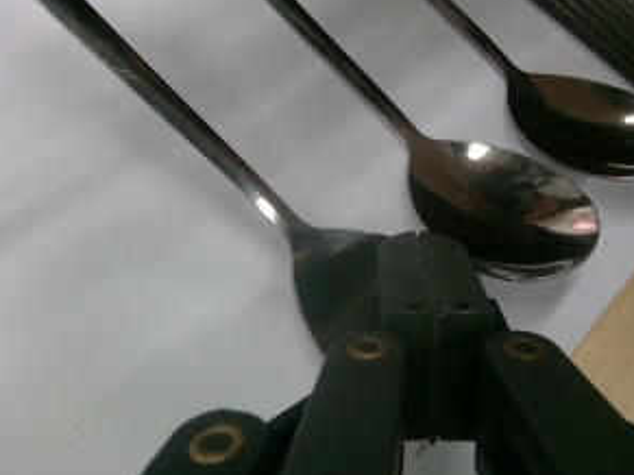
From where the picture was taken, the point at 469,225 is about 10 cm away.
The camera sees the point at 604,127 at a depth of 12 cm.
The camera is separated from the point at 369,118 by 13 cm.
Looking through the camera, the point at 133,33 is about 14 cm away.
The nearer to the camera, of the point at 273,11 and the point at 308,303, is the point at 308,303.
